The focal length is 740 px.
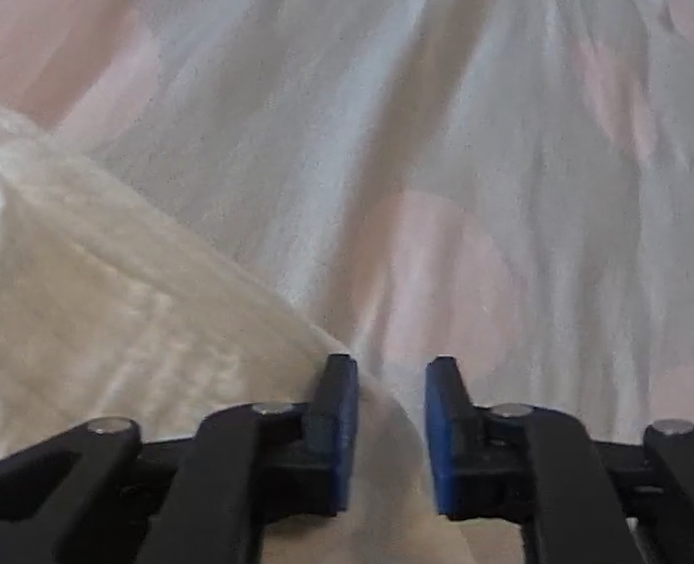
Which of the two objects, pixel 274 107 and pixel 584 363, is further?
pixel 584 363

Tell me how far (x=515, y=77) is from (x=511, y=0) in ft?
0.180

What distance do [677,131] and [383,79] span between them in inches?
8.45

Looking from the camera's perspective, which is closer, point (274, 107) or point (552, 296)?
point (274, 107)

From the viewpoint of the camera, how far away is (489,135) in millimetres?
302

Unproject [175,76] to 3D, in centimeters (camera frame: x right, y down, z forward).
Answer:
(-5.6, -6.5, 23.2)

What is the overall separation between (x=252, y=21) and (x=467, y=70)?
0.332ft

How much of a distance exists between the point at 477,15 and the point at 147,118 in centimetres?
18.1

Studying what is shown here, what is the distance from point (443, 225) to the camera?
26.9 cm

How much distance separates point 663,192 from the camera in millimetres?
362

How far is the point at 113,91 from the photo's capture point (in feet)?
0.715

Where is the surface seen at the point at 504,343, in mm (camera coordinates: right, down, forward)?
(56, 22, 265)

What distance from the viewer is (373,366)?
0.232m

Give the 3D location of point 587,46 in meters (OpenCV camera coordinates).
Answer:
(0.130, -0.126, 0.375)

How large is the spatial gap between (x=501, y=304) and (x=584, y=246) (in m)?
0.063

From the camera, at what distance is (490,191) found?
0.290 metres

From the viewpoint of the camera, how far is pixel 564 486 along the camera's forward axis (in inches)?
3.10

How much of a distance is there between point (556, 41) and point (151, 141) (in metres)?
0.233

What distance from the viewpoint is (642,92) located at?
0.391 meters

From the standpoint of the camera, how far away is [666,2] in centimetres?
47.2
